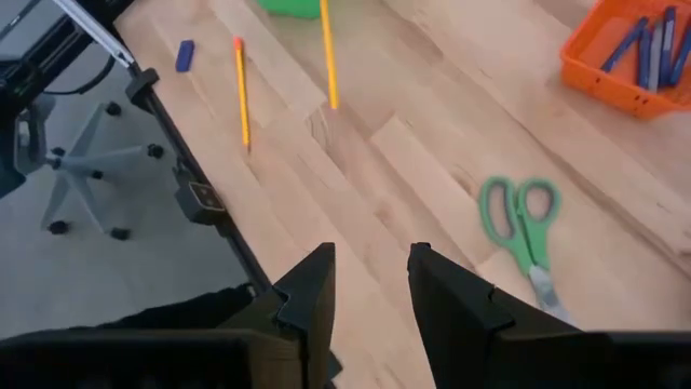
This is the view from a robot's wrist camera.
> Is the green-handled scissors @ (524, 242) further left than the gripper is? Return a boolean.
false
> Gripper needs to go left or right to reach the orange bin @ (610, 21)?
right
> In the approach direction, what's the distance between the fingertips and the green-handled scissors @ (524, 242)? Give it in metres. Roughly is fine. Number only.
0.21
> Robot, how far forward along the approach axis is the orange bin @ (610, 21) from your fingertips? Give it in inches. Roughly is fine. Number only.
12
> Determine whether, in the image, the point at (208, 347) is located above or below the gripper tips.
below
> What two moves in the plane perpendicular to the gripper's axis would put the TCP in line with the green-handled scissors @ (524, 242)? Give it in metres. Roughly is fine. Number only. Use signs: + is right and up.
[0.17, -0.11]
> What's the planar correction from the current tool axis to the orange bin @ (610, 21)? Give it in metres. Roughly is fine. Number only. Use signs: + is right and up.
[0.27, 0.10]
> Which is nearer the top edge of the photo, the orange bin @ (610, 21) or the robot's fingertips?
the orange bin @ (610, 21)
